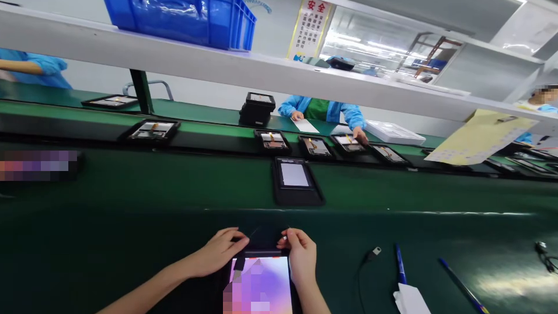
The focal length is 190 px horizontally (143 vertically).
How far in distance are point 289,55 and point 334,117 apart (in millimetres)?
1216

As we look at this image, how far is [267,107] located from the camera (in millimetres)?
973

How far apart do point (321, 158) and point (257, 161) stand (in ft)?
1.012

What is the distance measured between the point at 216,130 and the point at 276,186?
557 mm

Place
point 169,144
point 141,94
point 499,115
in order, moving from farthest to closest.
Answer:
point 141,94, point 169,144, point 499,115

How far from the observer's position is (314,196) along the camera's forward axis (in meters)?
0.614

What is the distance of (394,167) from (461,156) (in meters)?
0.521

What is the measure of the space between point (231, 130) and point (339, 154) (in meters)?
0.584

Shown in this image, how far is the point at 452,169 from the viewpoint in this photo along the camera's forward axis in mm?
1077

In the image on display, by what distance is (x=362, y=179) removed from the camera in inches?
29.29

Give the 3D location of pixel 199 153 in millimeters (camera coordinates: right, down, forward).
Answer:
(-301, -18, 728)

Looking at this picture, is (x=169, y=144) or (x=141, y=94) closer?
(x=169, y=144)

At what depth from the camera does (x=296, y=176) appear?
0.688 metres

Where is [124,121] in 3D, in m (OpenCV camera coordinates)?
(-0.674, -0.210, 0.837)

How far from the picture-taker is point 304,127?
3.979 ft

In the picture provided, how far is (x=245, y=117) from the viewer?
102.7 cm

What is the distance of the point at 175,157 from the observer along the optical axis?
0.685 m

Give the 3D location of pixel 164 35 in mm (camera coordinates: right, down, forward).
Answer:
(-251, -354, 397)

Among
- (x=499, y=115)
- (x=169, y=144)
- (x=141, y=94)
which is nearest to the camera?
(x=499, y=115)

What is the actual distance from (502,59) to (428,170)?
82.65 inches

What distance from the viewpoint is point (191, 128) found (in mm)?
944
